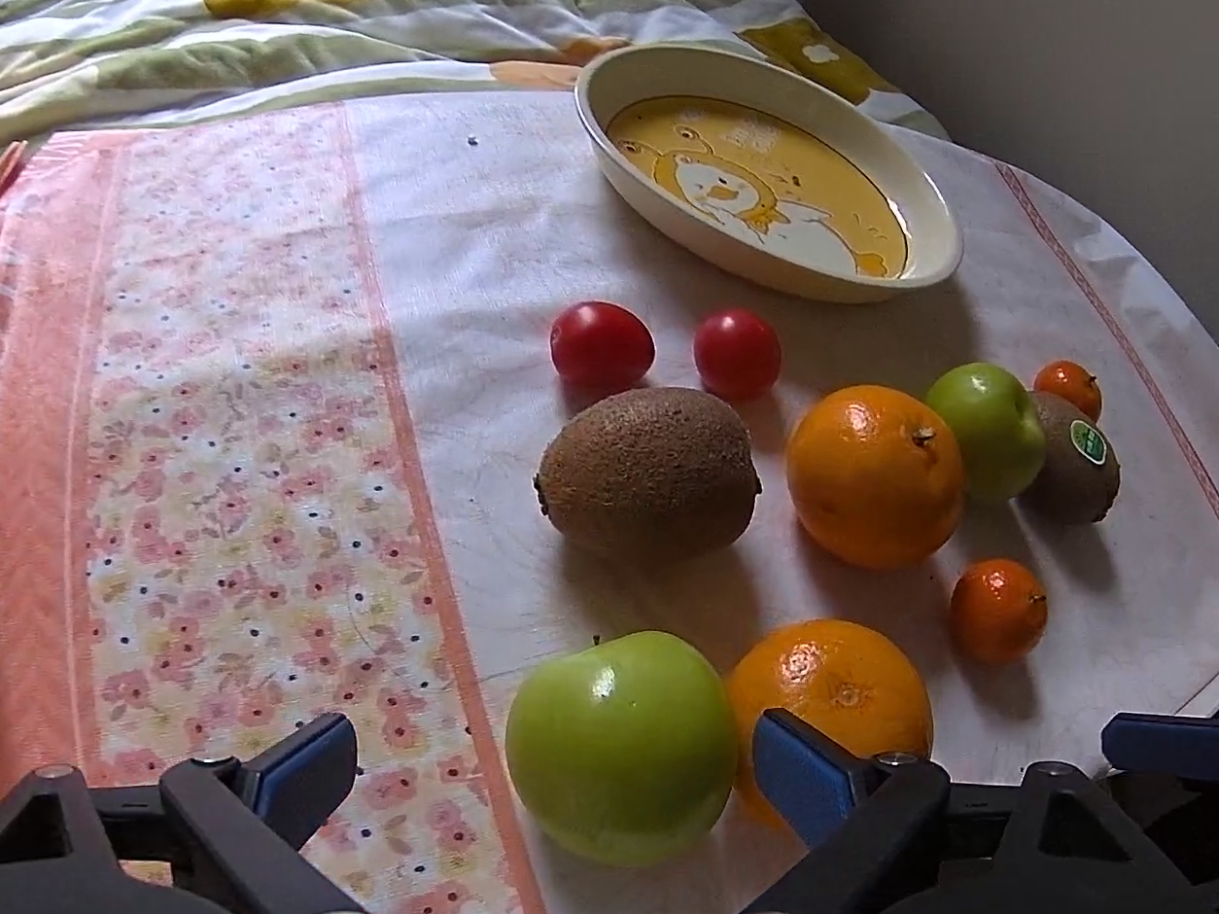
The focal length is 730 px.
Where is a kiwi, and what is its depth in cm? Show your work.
Position in the image: (651, 474)
Endpoints: (540, 503), (749, 450)
Apparent size = sqrt((749 - 540)**2 + (503 - 450)**2) = 216 px
True size ~ 6.1 cm
Depth = focal length * true size / apparent size = 730 * 6.1 / 216 = 20.6 cm
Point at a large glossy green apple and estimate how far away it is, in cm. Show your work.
Position in the image: (618, 732)
Endpoints: (516, 789), (730, 719)
Apparent size = sqrt((730 - 516)**2 + (789 - 719)**2) = 225 px
True size ~ 5.1 cm
Depth = focal length * true size / apparent size = 730 * 5.1 / 225 = 16.5 cm
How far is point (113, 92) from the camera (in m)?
0.526
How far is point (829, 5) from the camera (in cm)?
100.8
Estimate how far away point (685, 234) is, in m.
0.262
